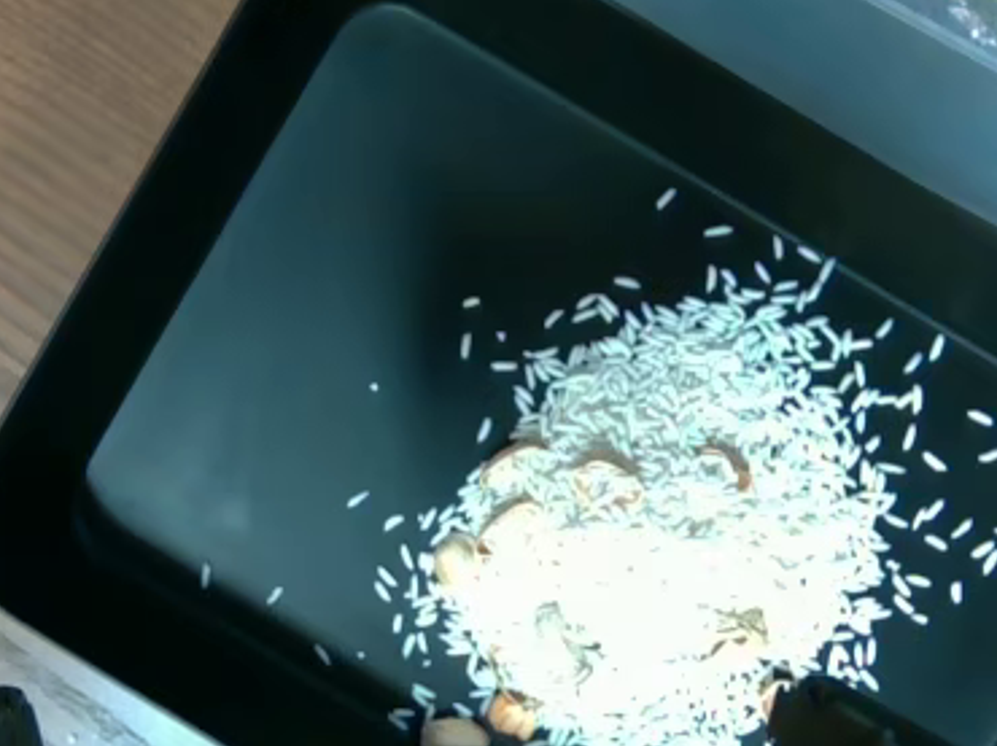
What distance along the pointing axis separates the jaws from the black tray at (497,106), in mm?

170 millimeters or so.

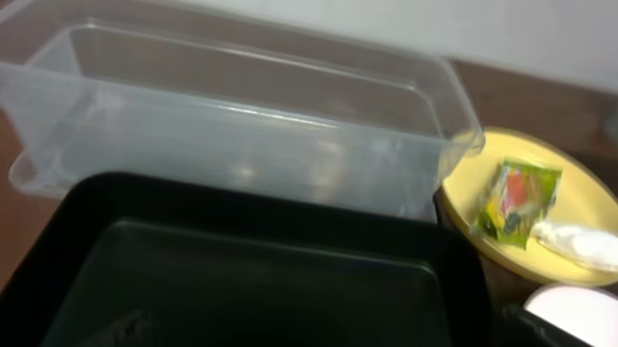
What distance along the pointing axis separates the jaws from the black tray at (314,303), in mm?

128 millimeters or so.

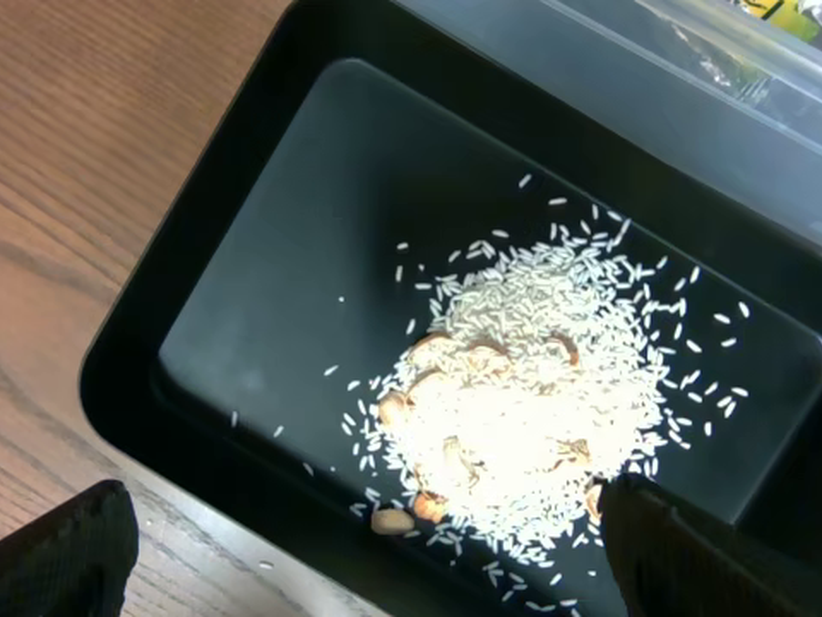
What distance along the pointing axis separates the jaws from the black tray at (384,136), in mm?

168 millimeters or so.

